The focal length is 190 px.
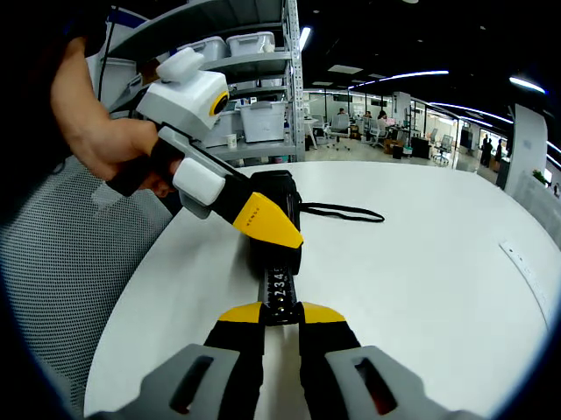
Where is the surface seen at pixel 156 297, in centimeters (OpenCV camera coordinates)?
(-13.2, 8.4, 14.5)

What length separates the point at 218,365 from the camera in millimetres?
48

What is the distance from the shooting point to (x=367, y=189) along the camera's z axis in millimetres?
338

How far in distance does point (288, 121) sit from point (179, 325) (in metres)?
1.221

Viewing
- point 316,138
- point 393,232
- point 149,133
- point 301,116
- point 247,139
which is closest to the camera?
point 149,133

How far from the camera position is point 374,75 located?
12.756ft

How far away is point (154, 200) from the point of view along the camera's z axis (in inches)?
10.76

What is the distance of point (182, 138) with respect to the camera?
0.131m

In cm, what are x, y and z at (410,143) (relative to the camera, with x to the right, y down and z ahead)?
(319.6, -183.2, 359.6)

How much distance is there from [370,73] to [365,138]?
2.215 meters

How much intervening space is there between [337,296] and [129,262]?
0.282m

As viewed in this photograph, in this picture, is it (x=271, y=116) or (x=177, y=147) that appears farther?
(x=271, y=116)

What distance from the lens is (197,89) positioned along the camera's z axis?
123 millimetres

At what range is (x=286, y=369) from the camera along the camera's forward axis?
0.095 metres

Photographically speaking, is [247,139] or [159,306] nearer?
[159,306]

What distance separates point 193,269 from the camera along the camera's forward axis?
0.183 meters

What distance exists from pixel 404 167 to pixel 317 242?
1.541ft
